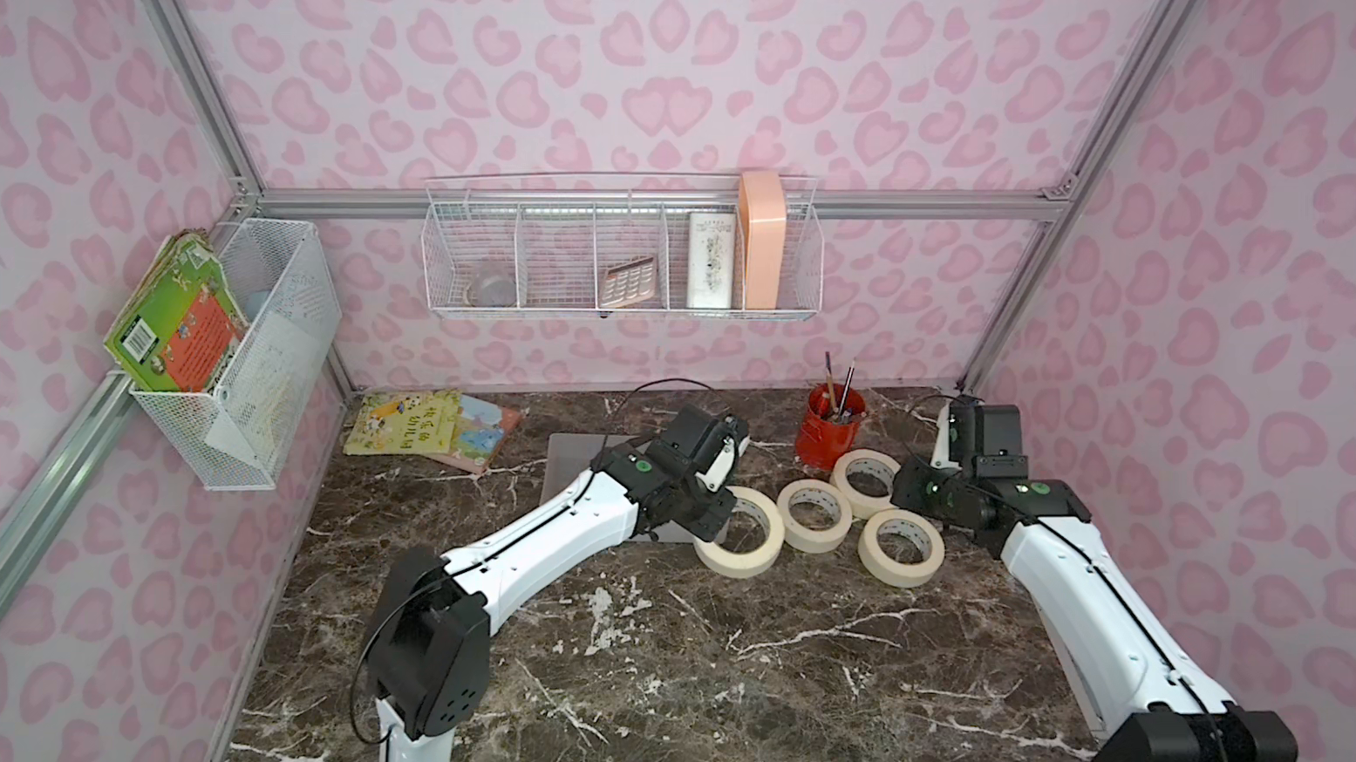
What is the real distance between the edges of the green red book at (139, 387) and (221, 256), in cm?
18.7
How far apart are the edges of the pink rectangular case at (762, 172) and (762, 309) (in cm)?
18.1
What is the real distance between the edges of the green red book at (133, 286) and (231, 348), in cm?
13.9
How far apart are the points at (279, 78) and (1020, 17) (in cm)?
94.3
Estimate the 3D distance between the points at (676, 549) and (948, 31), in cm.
78.2
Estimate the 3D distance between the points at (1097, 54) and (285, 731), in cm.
136.3
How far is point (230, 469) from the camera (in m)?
0.792
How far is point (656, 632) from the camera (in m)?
0.926
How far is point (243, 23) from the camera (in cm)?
80.6
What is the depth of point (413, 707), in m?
0.495
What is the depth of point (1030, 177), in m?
0.970
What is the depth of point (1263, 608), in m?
0.715
